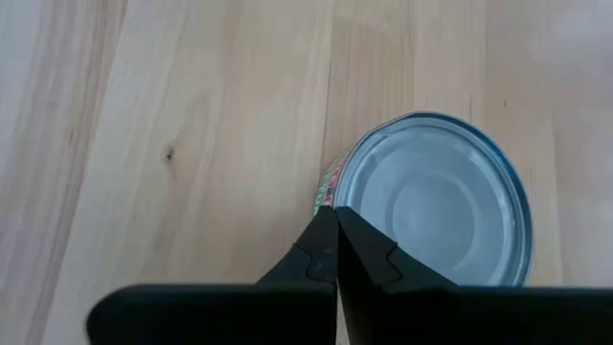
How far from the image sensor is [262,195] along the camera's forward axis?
0.412ft

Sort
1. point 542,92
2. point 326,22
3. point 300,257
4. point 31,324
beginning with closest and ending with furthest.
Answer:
1. point 300,257
2. point 31,324
3. point 326,22
4. point 542,92

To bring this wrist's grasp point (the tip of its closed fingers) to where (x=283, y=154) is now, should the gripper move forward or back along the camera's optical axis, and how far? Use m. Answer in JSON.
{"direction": "forward", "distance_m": 0.021}

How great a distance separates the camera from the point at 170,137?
121 mm

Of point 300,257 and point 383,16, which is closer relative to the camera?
point 300,257

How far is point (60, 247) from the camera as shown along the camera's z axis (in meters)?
0.107

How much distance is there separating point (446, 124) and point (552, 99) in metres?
0.099

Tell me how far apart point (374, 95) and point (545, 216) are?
0.107 meters

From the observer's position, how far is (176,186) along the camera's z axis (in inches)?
4.66

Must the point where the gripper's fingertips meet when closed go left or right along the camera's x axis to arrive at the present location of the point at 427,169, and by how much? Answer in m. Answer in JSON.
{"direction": "right", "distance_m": 0.035}

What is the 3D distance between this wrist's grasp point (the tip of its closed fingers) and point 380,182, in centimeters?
2.2

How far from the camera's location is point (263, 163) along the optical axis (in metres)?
0.128

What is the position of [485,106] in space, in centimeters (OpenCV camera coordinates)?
(9.1, -3.3, 15.9)

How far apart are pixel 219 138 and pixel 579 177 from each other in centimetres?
18.6

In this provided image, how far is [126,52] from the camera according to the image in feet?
0.400

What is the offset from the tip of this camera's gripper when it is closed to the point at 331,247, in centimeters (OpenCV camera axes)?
(-0.5, 0.0, -3.5)

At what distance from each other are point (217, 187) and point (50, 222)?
0.057 m

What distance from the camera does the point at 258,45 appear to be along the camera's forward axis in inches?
5.32

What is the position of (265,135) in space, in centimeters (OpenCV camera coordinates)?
(-1.7, -1.5, 13.0)

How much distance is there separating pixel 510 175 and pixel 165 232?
13.3cm

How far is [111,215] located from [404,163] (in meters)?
0.108

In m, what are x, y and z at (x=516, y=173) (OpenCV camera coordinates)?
(0.082, 0.001, 0.121)

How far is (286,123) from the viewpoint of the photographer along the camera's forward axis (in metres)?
0.133

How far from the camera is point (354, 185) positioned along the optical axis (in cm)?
11.2

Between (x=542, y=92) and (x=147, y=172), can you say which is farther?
(x=542, y=92)

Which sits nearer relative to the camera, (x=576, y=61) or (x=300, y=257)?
(x=300, y=257)

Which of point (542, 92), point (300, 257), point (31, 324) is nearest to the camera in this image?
point (300, 257)
